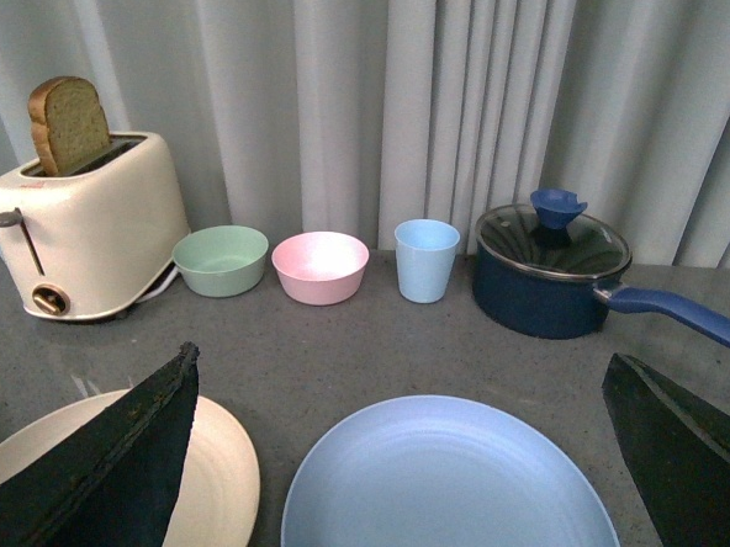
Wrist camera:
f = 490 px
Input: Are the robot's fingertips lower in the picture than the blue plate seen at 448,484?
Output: No.
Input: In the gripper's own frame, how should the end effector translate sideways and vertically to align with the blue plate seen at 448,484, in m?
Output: Right by 0.062 meters; down by 0.271 meters.
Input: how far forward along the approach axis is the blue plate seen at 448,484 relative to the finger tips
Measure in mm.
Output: Approx. 163 millimeters.
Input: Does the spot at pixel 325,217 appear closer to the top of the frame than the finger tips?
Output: Yes.
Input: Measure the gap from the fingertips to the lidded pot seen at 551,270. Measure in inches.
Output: Approx. 17.0 inches.
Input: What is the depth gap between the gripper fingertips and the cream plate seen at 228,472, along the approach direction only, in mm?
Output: Approx. 162 millimeters.
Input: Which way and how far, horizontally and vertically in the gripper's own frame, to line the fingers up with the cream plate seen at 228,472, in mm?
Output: Left by 105 millimeters; down by 256 millimeters.
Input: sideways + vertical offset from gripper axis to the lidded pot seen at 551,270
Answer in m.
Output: Right by 0.186 meters; down by 0.187 meters.
